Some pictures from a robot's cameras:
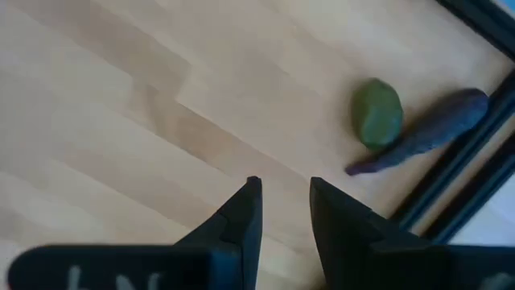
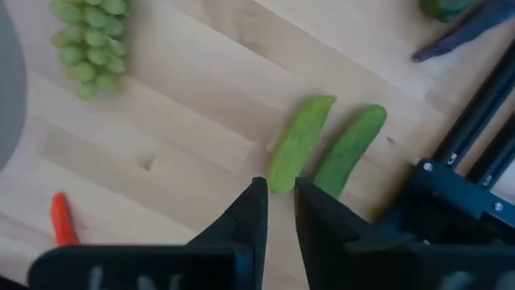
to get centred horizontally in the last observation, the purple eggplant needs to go left.
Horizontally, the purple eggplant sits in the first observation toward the right.
